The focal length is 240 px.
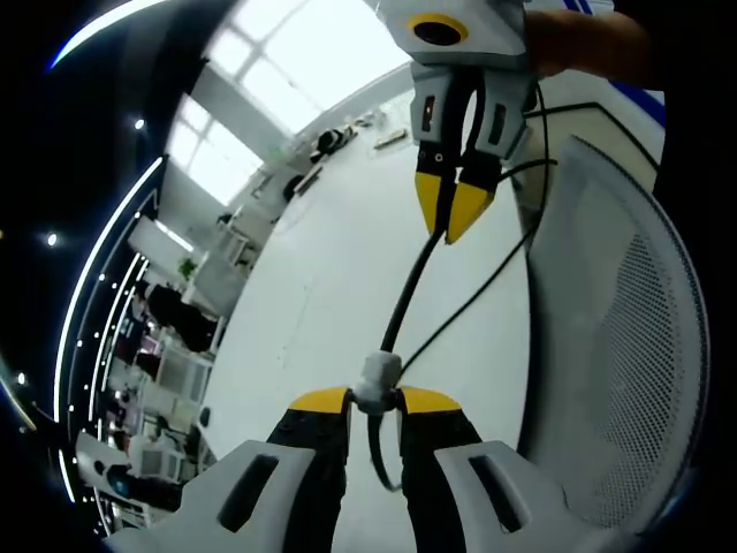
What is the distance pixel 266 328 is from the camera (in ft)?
2.458

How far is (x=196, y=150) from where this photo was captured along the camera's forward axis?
2.475 m

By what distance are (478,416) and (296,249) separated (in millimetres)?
839

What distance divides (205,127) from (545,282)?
3632 mm

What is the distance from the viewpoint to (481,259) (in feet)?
1.356

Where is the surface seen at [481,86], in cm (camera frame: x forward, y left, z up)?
(10.8, -6.9, 12.1)

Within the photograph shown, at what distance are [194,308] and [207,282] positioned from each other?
1211mm

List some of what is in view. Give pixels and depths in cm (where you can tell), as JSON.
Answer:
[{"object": "cable gland", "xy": [378, 379]}, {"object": "black cable", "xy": [409, 282]}, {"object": "white table", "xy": [334, 254], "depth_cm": 72.6}]

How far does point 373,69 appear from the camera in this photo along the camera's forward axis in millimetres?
1576

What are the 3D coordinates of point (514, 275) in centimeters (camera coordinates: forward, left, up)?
(35.8, -23.6, 0.3)

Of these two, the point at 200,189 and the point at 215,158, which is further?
the point at 200,189

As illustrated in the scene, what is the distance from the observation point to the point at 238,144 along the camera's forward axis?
2440 mm

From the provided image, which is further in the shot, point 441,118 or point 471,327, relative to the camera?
point 471,327

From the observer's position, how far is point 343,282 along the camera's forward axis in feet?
2.047

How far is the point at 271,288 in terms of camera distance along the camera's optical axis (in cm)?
88.6

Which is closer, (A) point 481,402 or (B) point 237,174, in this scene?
(A) point 481,402

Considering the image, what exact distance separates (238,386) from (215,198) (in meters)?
3.823

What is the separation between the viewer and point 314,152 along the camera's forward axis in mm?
1463
